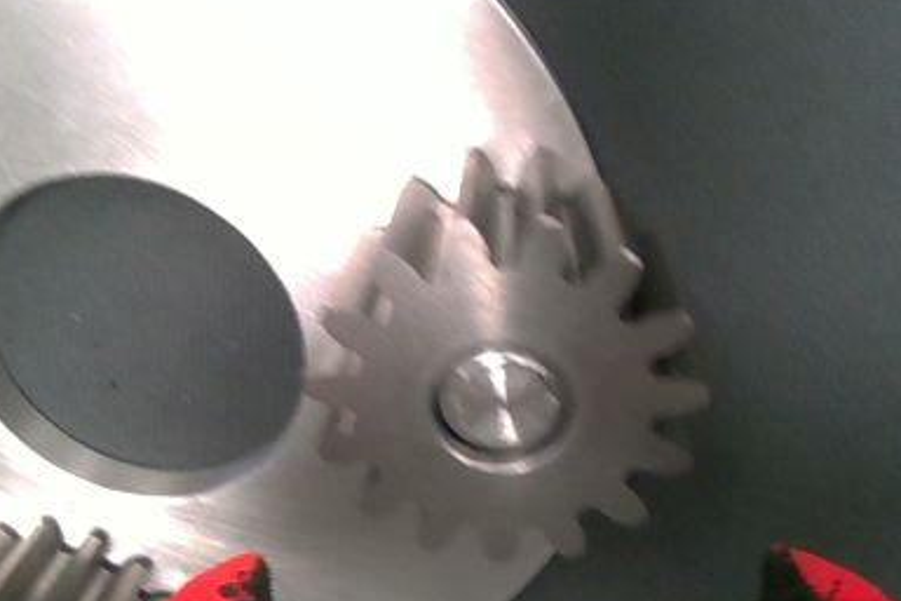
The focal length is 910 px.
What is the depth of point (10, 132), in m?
0.114
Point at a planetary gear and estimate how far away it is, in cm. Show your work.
Location: (503, 393)
Endpoints: (420, 523), (616, 219)
Span in pixels = √((616 − 420)² + (523 − 219)²) = 362 px
Actual span ≈ 4.3 cm
Distance from the camera = focal length × actual span ÷ span in pixels = 910 × 4.3 ÷ 362 = 10.8 cm
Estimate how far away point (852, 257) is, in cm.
12.0
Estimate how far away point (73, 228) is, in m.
0.125
